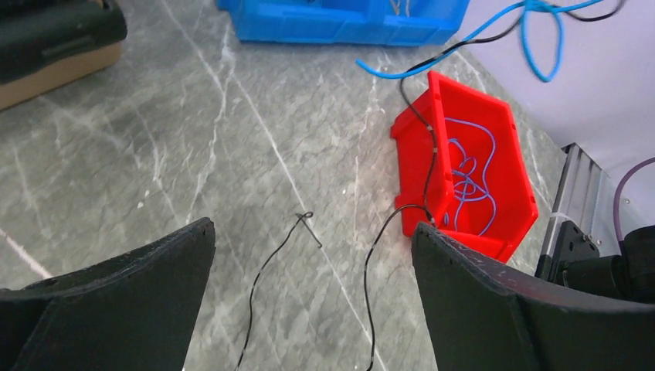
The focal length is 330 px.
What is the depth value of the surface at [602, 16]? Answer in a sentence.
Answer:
The distance from the camera to the surface at [602, 16] is 46.3cm.
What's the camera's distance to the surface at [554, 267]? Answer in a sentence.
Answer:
From the viewpoint of this photo, the surface at [554, 267] is 42.7cm away.
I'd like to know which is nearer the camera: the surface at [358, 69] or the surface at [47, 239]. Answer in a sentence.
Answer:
Of the surface at [358, 69] and the surface at [47, 239], the lower depth value goes to the surface at [47, 239].
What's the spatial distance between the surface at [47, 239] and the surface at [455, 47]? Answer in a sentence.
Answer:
The surface at [455, 47] lies at a distance from the surface at [47, 239] of about 56.3cm.
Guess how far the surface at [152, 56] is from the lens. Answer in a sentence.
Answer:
From where the picture was taken, the surface at [152, 56] is about 30.0cm away.
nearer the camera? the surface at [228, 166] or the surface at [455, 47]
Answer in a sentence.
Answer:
Comparing the surface at [228, 166] with the surface at [455, 47], the nearer to the camera is the surface at [228, 166].
